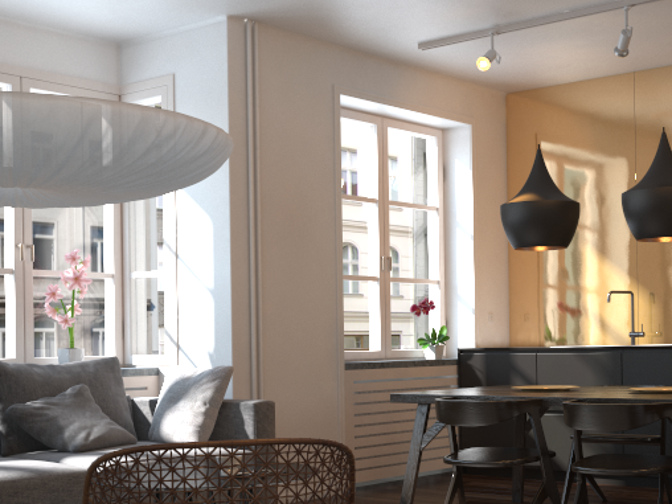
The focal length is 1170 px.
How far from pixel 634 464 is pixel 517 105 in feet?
14.2

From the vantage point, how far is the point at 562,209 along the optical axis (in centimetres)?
586

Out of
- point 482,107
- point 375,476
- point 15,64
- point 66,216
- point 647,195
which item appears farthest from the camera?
point 66,216

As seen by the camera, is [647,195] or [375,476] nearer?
[647,195]

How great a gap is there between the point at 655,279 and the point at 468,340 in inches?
54.4

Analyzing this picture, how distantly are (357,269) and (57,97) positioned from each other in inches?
1955

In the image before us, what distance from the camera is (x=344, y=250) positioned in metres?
52.8

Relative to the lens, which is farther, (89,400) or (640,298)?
(640,298)

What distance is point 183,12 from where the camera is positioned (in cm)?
666

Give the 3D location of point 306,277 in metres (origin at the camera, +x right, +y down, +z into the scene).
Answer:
(-0.18, 0.15, 7.07)

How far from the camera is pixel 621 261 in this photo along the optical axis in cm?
813

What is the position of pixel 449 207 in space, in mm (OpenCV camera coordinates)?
(827, -325, 8548)

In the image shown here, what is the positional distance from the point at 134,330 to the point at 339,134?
1246 centimetres

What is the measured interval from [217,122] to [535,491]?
2.93m

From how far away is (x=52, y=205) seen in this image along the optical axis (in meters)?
4.24

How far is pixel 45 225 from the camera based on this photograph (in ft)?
179

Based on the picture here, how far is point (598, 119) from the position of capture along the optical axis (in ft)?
27.2

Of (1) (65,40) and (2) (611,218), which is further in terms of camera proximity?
(2) (611,218)

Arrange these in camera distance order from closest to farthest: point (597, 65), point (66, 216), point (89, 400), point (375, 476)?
1. point (89, 400)
2. point (375, 476)
3. point (597, 65)
4. point (66, 216)

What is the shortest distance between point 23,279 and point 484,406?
2.92 meters

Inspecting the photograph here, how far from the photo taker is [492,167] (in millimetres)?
8659

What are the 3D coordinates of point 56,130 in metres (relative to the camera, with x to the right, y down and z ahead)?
(-0.79, -0.34, 3.37)

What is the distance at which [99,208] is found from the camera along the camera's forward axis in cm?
5545
